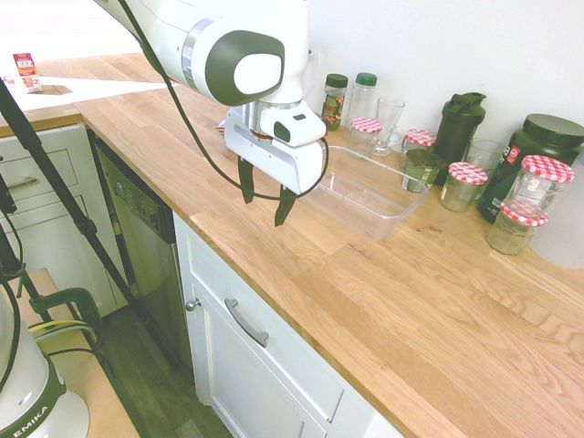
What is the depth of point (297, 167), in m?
0.518
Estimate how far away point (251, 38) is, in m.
0.393
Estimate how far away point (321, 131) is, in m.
0.510
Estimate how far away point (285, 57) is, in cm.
43.2
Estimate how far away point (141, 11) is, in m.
0.407
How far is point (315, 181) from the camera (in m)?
0.535
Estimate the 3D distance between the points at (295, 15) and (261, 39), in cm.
6.8
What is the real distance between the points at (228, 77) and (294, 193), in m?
0.235
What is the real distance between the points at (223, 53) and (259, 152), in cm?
20.2
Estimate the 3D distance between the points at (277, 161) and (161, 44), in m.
0.217
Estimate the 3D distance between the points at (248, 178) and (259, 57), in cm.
26.2
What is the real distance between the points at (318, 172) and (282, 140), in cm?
7.3
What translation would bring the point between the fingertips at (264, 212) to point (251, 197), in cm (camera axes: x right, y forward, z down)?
-2.5, 1.7, -2.8
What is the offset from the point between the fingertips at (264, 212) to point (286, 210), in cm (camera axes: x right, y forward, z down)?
4.2, -4.7, -0.2
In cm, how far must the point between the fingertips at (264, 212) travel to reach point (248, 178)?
6.7
